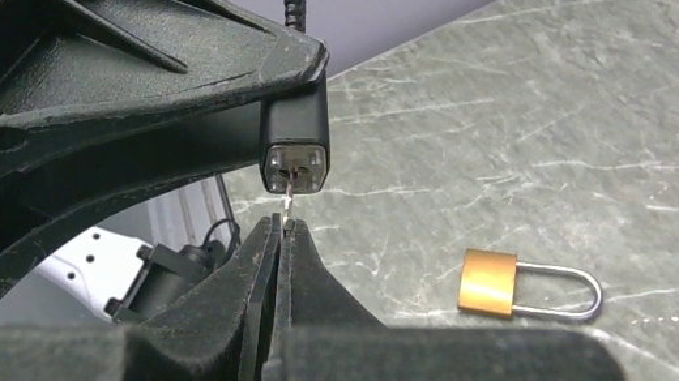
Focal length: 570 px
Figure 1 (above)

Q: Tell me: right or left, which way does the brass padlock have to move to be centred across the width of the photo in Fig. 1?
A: left
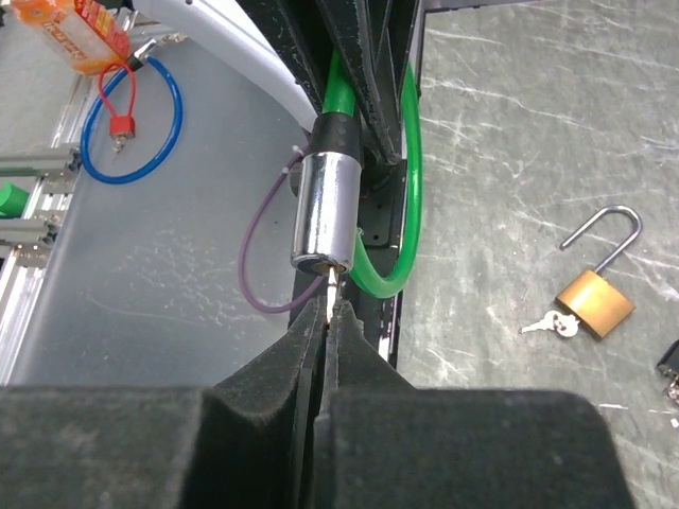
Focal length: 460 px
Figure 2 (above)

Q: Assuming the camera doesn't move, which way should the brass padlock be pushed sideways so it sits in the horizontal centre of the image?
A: left
